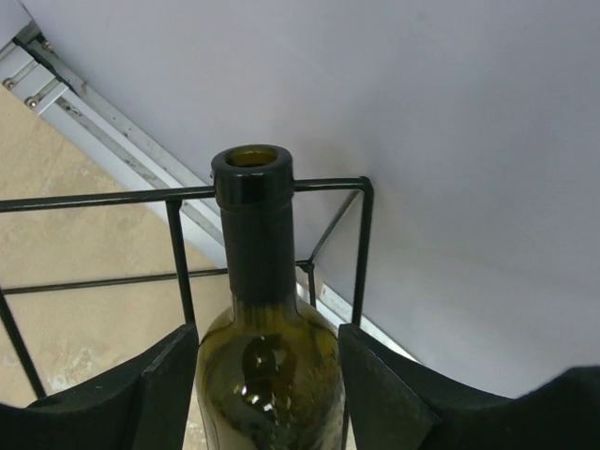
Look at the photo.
How far into the scene is point 290,428, counting from the camera?
Answer:
Looks like 16.7 cm.
Estimate how far from the lens point 4,338 is.
Answer:
31.6 cm or so.
in the picture how much farther away point 46,273 is than point 237,409
Answer:
Roughly 16.5 cm farther from the camera.
Tell me the distance from the viewpoint to point 161,324.
Answer:
Its depth is about 33.7 cm.
